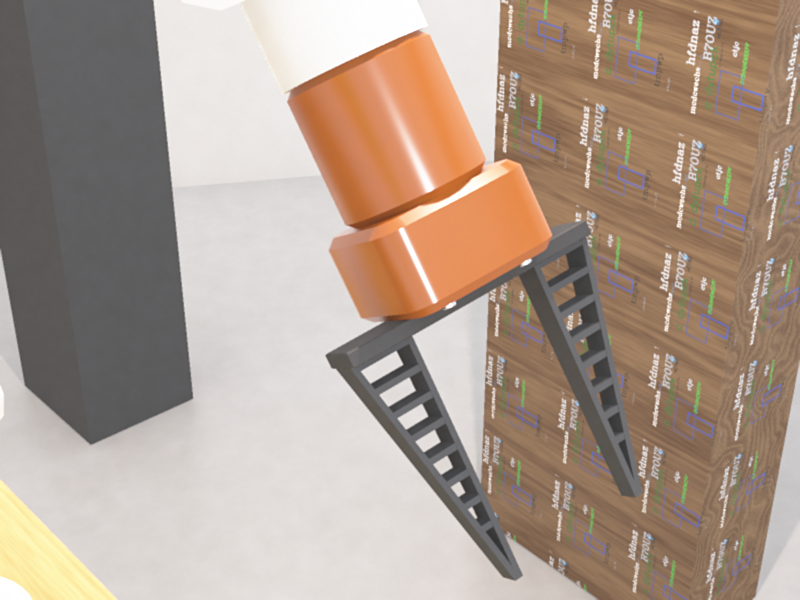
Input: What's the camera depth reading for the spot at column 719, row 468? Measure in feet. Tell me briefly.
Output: Maybe 5.9 feet.
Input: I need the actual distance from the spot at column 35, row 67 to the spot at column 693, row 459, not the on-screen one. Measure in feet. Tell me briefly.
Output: About 3.8 feet apart.
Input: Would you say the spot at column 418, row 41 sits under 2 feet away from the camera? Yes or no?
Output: Yes.
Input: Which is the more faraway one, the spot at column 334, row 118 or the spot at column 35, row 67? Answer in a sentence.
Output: I'd go with the spot at column 35, row 67.
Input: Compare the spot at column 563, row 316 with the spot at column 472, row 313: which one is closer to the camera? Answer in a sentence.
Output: The spot at column 563, row 316 is nearer the lens.
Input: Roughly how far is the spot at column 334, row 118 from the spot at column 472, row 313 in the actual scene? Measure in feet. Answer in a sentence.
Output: It's about 7.9 feet.
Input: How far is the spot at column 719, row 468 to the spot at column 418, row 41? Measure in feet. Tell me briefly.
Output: roughly 4.8 feet
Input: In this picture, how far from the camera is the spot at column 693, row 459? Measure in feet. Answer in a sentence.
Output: It's roughly 5.9 feet from the lens.
